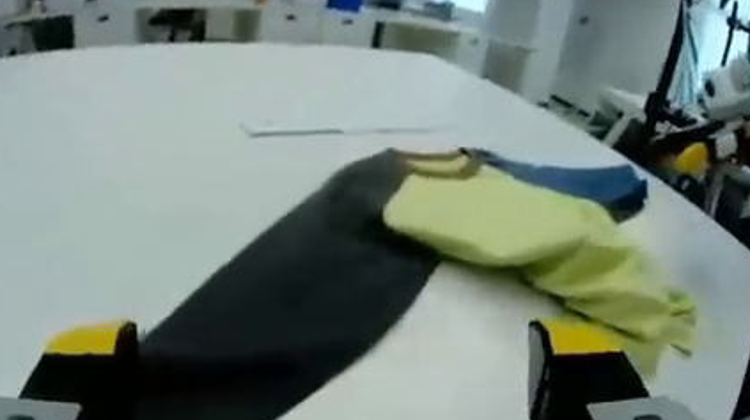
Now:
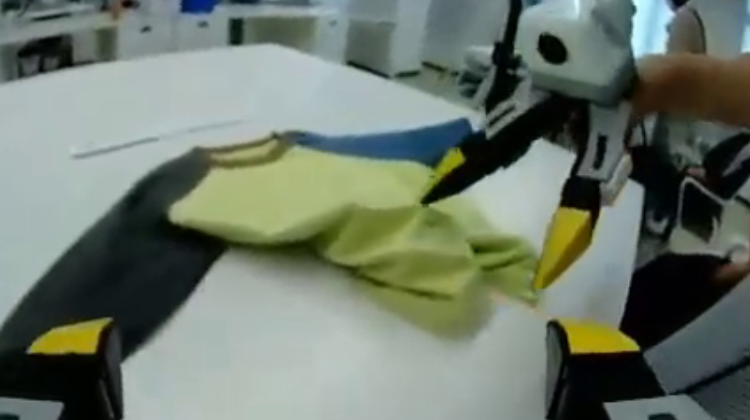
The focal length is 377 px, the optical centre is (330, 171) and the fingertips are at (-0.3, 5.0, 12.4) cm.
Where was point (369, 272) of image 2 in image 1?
[577, 305]
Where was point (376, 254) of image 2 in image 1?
[590, 289]
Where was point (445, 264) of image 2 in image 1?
[649, 309]
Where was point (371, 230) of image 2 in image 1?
[590, 266]
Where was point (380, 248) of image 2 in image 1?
[593, 285]
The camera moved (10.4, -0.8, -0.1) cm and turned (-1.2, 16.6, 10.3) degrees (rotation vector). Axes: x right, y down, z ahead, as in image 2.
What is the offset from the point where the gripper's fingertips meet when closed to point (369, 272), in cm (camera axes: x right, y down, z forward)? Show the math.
Match in image 1: (577, 305)
Lens distortion: too large to triangulate
Depth by eye ~ 29.0 cm
Right of the camera ~ 3.1 cm
Down from the camera ~ 8.0 cm
From the fingertips = (right, down, depth) - fingertips = (3.1, 8.0, 29.0) - (-0.3, 5.0, 12.4) = (3.4, 3.0, 16.6) cm
Would the fingertips close on that exact spot? no
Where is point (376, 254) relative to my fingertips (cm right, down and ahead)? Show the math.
Match in image 1: (590, 289)
Lens distortion: too large to triangulate
Depth by eye ~ 28.1 cm
Right of the camera = (x - centre x) * depth / focal length = (376 - 330) * 28.1 / 377 = 3.4 cm
Down from the camera = (y - centre y) * depth / focal length = (254 - 171) * 28.1 / 377 = 6.2 cm
From the fingertips = (right, down, depth) - fingertips = (3.4, 6.2, 28.1) - (-0.3, 5.0, 12.4) = (3.7, 1.2, 15.7) cm
Would the fingertips close on that exact spot? no
